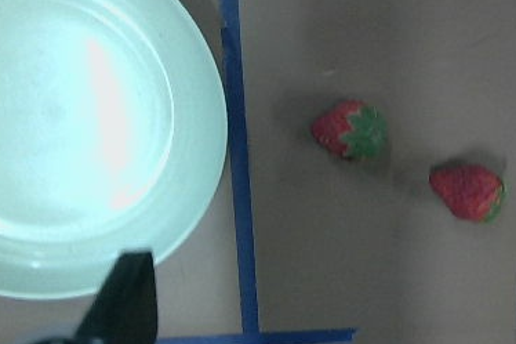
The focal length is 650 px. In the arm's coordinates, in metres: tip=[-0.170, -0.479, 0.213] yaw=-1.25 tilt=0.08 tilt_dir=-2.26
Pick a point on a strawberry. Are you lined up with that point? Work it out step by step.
Strawberry: pixel (352, 130)
Where the gripper would land: (305, 92)
Offset right in the image ≈ 0.021 m
Offset up in the image ≈ -0.013 m
Image right, in the arm's axes = (cos(yaw), sin(yaw)) = (cos(-1.25), sin(-1.25)) = (0.315, -0.949)
Image up, in the arm's axes = (-sin(yaw), cos(yaw)) = (0.949, 0.315)
Move = offset right × image right + offset up × image up = 0.021 × (0.315, -0.949) + (-0.013) × (0.949, 0.315) = (-0.006, -0.024) m
Goal = tip + move = (-0.170, -0.479) + (-0.006, -0.024) = (-0.176, -0.503) m
Distance to move = √((-0.006)² + (-0.024)²) = 0.025 m
Lined up (within 0.02 m)? 0.025 ≥ 0.02, so no
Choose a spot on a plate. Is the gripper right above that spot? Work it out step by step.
Plate: pixel (33, 127)
Where the gripper would land: (305, 92)
Offset right in the image ≈ -0.144 m
Offset up in the image ≈ -0.014 m
Image right, in the arm's axes = (cos(yaw), sin(yaw)) = (cos(-1.25), sin(-1.25)) = (0.315, -0.949)
Image up, in the arm's axes = (-sin(yaw), cos(yaw)) = (0.949, 0.315)
Move = offset right × image right + offset up × image up = -0.144 × (0.315, -0.949) + (-0.014) × (0.949, 0.315) = (-0.059, 0.132) m
Goal = tip + move = (-0.170, -0.479) + (-0.059, 0.132) = (-0.229, -0.347) m
Distance to move = √((-0.059)² + 0.132²) = 0.145 m
Lined up (within 0.02 m)? 0.145 ≥ 0.02, so no
